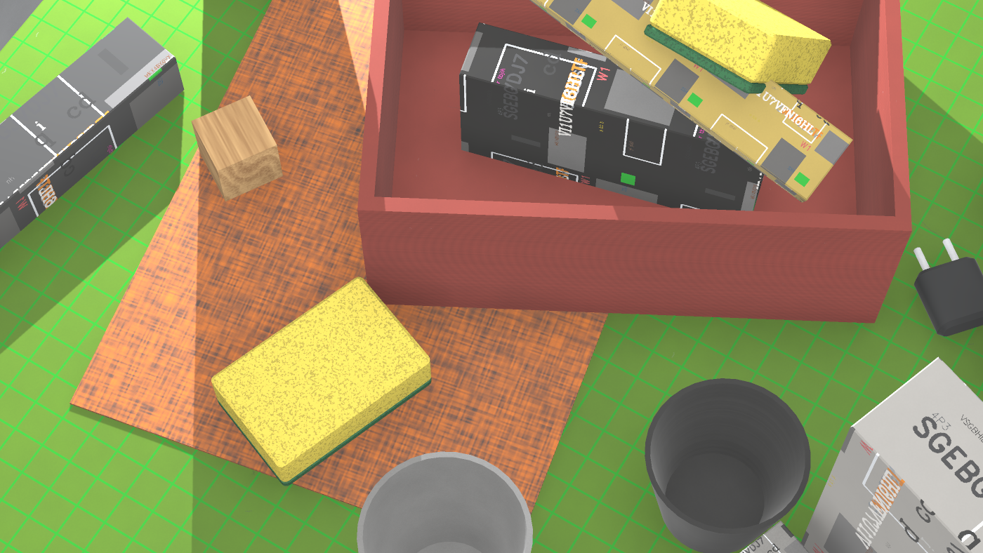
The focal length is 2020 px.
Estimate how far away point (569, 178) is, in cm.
123.2
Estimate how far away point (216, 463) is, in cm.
116.0
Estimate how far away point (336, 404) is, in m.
1.14
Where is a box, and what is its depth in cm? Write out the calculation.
Pixel: (592, 125)
Opposite edges: (459, 82), (747, 162)
Span in the image = √((747 - 459)² + (162 - 82)²) = 299 px
Actual span ≈ 17.3 cm
Depth = focal length · actual span / span in the image = 2020 · 17.3 / 299 = 116.9 cm
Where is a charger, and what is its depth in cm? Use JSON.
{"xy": [951, 292], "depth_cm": 118.4}
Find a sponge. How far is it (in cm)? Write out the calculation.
Pixel: (322, 380)
Opposite edges: (244, 435), (400, 323)
Span in the image = √((400 - 244)² + (435 - 323)²) = 192 px
Actual span ≈ 11.0 cm
Depth = focal length · actual span / span in the image = 2020 · 11.0 / 192 = 115.7 cm
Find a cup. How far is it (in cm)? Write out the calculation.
Pixel: (725, 463)
Opposite edges: (702, 381), (755, 538)
Span in the image = √((755 - 702)² + (538 - 381)²) = 166 px
Actual span ≈ 9.0 cm
Depth = focal length · actual span / span in the image = 2020 · 9.0 / 166 = 109.5 cm
